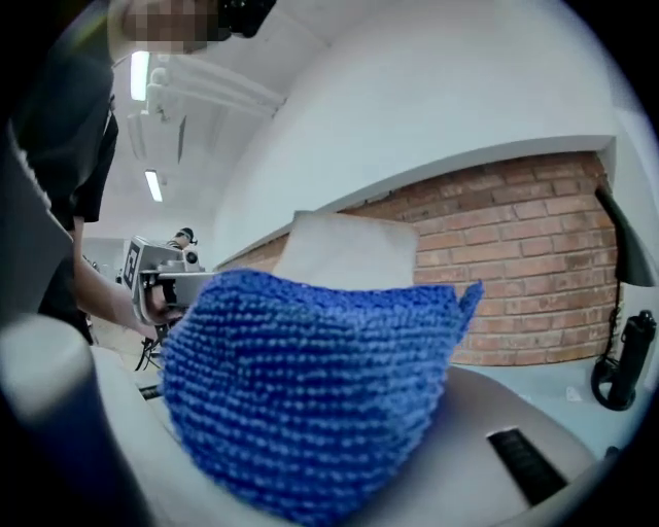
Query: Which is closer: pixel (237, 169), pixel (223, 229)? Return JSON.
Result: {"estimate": "pixel (237, 169)"}
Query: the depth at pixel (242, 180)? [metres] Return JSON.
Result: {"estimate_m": 1.38}
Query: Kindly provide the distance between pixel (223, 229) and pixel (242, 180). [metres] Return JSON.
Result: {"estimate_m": 0.81}
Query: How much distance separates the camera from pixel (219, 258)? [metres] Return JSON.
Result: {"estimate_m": 2.21}
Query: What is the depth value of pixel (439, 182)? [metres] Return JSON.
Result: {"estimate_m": 0.47}
